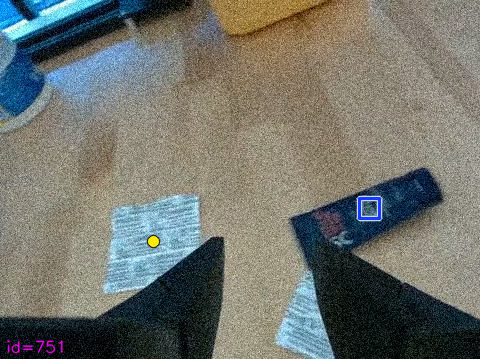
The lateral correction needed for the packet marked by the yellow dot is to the left.
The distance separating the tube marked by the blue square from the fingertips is 15.3 cm.
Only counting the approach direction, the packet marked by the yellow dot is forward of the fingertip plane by 17.5 cm.
